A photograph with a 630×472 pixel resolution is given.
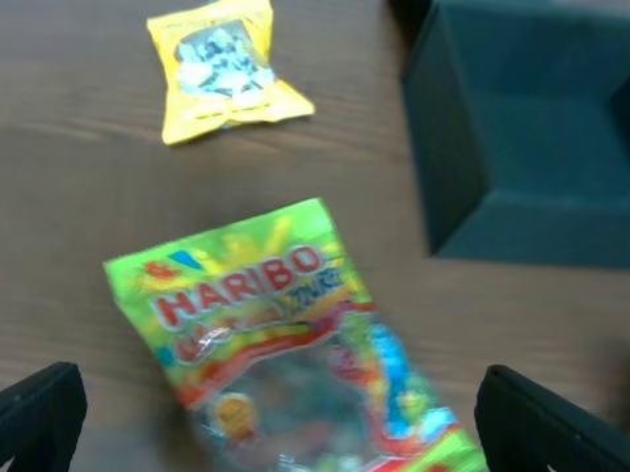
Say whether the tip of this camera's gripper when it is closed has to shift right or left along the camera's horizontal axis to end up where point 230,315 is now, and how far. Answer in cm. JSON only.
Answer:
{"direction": "left", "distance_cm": 3.7}

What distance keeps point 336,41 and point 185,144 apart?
190 mm

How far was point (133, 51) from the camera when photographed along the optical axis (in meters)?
0.357

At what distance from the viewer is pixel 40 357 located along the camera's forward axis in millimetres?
225

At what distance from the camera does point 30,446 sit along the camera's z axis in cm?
7.4

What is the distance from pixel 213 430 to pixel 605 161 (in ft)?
1.244

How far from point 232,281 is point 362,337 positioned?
0.080 meters

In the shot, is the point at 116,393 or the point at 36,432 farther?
the point at 116,393

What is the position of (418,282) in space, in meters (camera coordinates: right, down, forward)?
(0.068, 0.031, 0.293)

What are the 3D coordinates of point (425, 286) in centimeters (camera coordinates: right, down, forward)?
(7.3, 3.4, 29.3)

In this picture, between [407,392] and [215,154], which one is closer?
[407,392]

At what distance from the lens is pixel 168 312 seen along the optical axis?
0.721 feet

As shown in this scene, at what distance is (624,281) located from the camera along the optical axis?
32.4cm

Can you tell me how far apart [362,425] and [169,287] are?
0.125m

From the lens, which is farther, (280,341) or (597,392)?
(597,392)

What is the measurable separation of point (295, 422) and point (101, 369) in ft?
0.372

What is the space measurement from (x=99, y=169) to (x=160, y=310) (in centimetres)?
13.4

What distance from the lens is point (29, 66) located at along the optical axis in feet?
1.082

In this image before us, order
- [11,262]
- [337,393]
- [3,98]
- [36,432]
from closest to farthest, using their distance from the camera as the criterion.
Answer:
[36,432]
[337,393]
[11,262]
[3,98]

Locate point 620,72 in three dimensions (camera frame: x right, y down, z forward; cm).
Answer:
(26.1, -14.1, 38.8)

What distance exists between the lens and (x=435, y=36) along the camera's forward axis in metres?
0.326

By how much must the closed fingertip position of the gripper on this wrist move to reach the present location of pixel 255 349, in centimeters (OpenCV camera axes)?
(-2.1, 2.4, 12.2)

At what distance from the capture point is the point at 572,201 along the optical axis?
0.804ft

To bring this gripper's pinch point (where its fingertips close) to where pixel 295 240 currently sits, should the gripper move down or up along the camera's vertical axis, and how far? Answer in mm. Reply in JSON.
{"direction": "up", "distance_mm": 31}

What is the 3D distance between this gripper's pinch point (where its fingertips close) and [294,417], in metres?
0.126

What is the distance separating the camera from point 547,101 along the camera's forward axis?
410 millimetres

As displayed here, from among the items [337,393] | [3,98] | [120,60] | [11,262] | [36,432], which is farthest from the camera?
[120,60]
